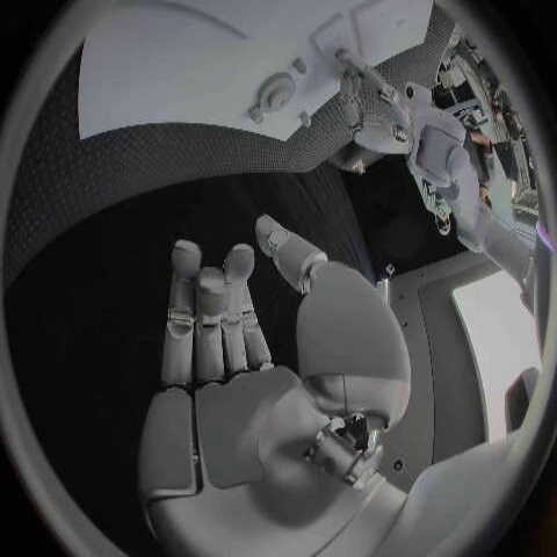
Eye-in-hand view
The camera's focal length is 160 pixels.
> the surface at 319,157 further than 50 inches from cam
no
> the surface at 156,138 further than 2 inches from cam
yes
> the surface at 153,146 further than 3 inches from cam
yes
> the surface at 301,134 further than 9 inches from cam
yes
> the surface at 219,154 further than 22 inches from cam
no
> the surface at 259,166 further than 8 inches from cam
yes
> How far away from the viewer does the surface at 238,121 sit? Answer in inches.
Looks like 8.0 inches.
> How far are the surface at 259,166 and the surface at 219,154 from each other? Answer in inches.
Somewhere around 7.1 inches.
